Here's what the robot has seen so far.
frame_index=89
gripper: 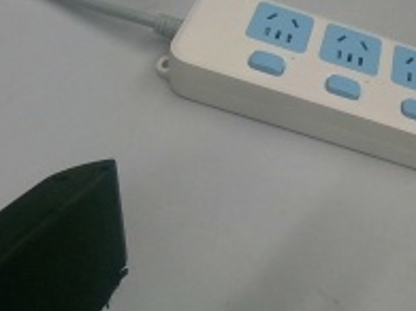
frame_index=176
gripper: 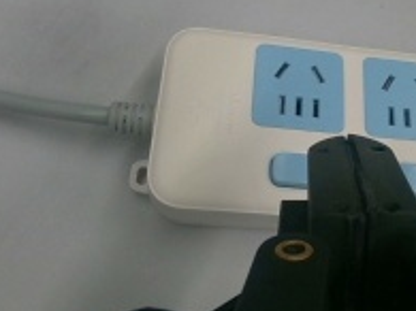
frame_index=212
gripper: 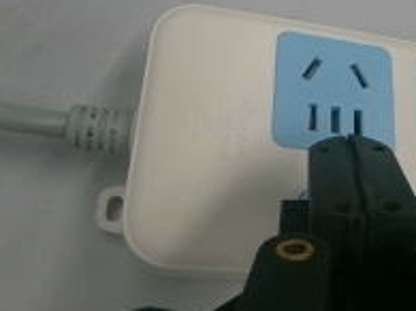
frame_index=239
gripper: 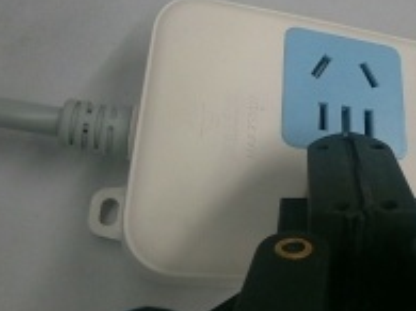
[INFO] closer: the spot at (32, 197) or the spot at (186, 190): The spot at (186, 190).
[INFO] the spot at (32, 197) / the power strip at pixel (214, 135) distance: 0.052 m.
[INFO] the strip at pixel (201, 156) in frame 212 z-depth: 0.118 m.
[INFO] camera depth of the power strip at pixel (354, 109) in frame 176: 0.168 m.
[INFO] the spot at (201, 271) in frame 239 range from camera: 0.103 m.
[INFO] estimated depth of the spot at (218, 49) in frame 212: 0.126 m.
